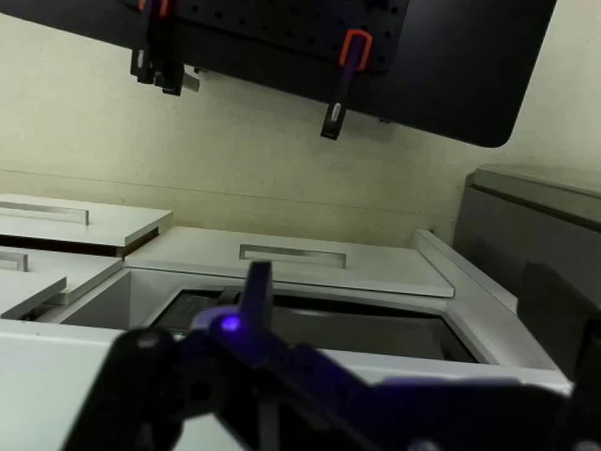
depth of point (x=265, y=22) approx. 56.1 cm
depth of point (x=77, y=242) approx. 95.8 cm
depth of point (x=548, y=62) approx. 133.1 cm
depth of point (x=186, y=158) approx. 141.3 cm
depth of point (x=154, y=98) approx. 136.9 cm
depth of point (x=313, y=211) approx. 145.8 cm
